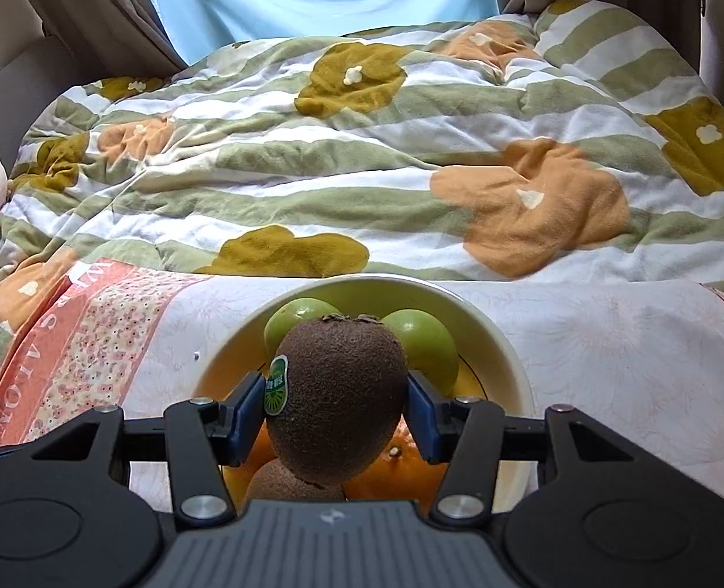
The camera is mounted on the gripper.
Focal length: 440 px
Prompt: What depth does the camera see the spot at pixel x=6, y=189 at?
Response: Approximately 0.862 m.

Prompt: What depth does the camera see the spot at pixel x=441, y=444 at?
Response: Approximately 0.098 m.

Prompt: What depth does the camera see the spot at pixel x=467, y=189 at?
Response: Approximately 0.584 m.

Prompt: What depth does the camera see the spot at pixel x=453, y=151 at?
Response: Approximately 0.657 m.

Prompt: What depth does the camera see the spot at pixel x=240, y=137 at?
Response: Approximately 0.860 m.

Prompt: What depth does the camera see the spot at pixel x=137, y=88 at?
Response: Approximately 1.239 m.

